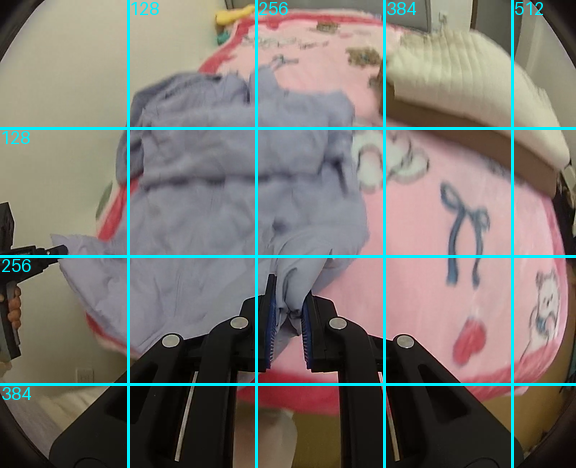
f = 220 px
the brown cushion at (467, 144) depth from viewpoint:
35.5 cm
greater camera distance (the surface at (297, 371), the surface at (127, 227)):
the surface at (127, 227)
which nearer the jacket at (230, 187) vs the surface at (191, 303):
the surface at (191, 303)
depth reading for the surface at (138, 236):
37.4 cm
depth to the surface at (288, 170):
36.9 cm
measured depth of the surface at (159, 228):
36.7 cm
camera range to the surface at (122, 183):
48.7 cm
